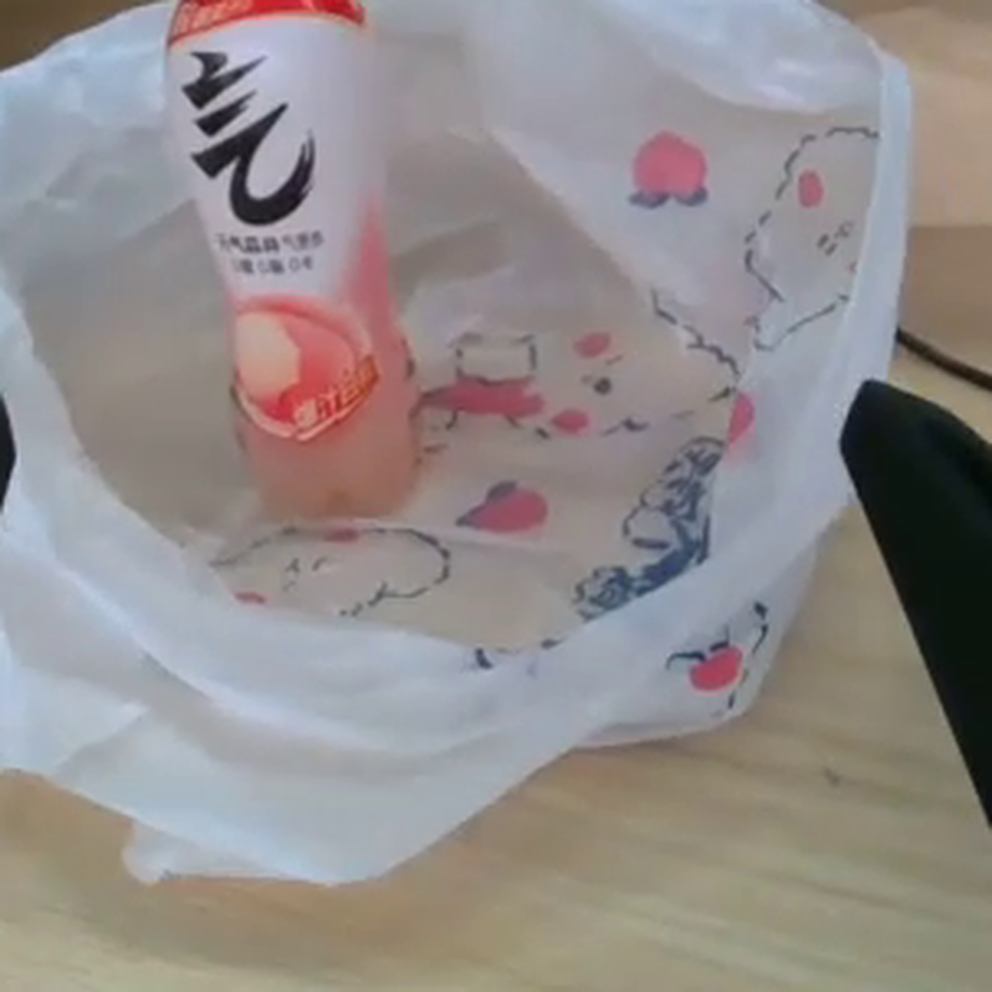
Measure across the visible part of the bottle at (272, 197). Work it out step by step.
Real size: about 5.5 cm
Edges: (199, 208), (381, 182)
Size in pixels = sqrt((381 - 199)^2 + (208 - 182)^2) = 184 px
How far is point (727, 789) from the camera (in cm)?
26.5
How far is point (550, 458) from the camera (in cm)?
39.6
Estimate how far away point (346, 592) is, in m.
0.344
